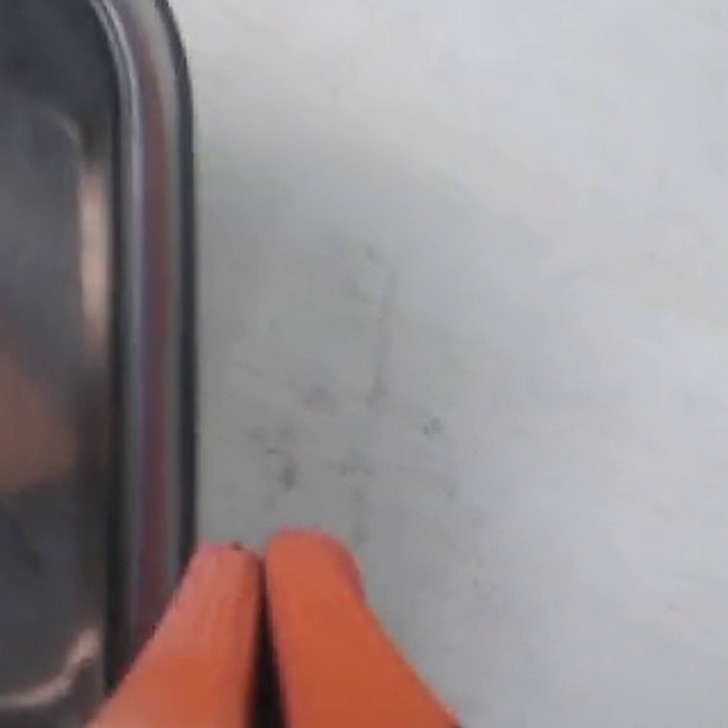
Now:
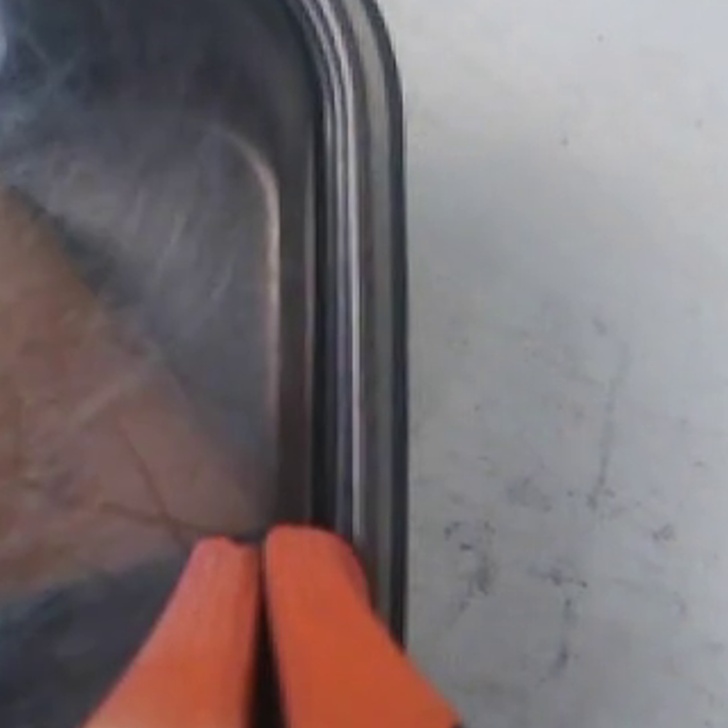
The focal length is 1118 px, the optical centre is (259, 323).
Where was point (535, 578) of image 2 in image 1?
[329, 474]
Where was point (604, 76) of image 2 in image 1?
[366, 37]
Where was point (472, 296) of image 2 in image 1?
[263, 233]
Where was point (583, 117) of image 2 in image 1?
[351, 73]
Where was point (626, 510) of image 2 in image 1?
[402, 409]
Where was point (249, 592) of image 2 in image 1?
on the gripper
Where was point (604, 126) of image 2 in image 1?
[369, 81]
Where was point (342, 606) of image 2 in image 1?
on the gripper
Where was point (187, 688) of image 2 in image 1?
on the gripper
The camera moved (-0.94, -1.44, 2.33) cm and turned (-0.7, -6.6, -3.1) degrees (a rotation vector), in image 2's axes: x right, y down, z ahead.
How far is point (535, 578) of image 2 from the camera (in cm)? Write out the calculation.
Same point in image 1: (329, 474)
Lens distortion: small
Without the rotation = (329, 474) rotated by (0.7, 6.6, 3.1) degrees = (451, 469)
Disparity in y = 469 − 578 = -109 px
Pixels from centre = 469 − 323 = 146 px
Depth = (focal length × move down − pixels from centre × move ahead) / disparity = (1118 × (-1.44) − 146 × 2.33) / (-109) = (-1609.92 − 340.18) / (-109) = -1950.1 / (-109) = 17.9 cm
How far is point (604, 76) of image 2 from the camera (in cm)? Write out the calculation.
Same point in image 1: (366, 37)
Lens distortion: small
Without the rotation = (366, 37) rotated by (0.7, 6.6, 3.1) degrees = (515, 27)
Disparity in x = 515 − 604 = -89 px
Pixels from centre = 515 − 259 = 256 px
Depth = (focal length × move right − pixels from centre × move ahead) / disparity = (1118 × (-0.94) − 256 × 2.33) / (-89) = (-1050.92 − 596.48) / (-89) = -1647.4 / (-89) = 18.5 cm
